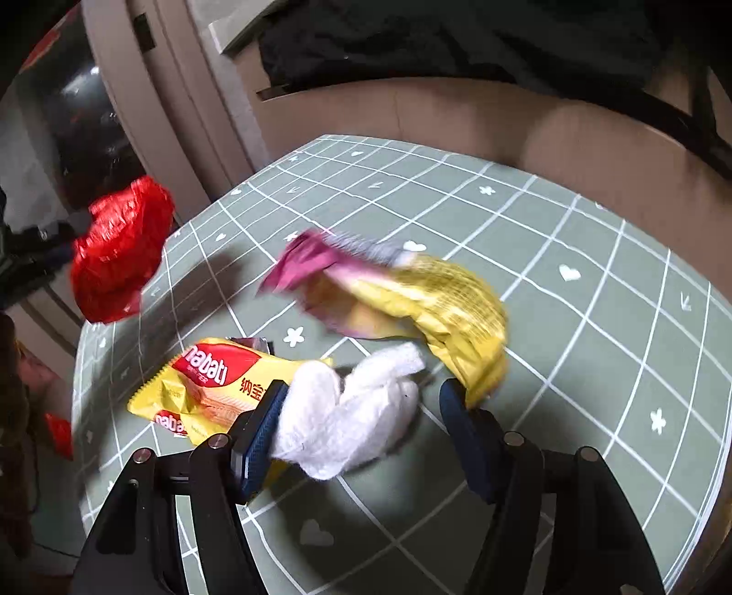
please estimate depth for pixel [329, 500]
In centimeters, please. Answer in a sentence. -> Along the camera's viewing axis, pixel [329, 500] is 10 centimeters out.
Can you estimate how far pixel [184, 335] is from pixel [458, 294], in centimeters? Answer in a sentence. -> The segment joining pixel [458, 294] and pixel [184, 335] has a length of 20 centimeters.
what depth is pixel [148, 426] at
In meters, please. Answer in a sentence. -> Pixel [148, 426] appears at a camera distance of 0.14 meters.
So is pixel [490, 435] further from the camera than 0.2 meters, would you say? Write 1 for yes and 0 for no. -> 0
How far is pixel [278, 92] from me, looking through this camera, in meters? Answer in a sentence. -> Relative to the camera, pixel [278, 92] sits at a depth of 0.43 meters.
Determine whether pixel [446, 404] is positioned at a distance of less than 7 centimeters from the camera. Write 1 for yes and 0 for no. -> 0
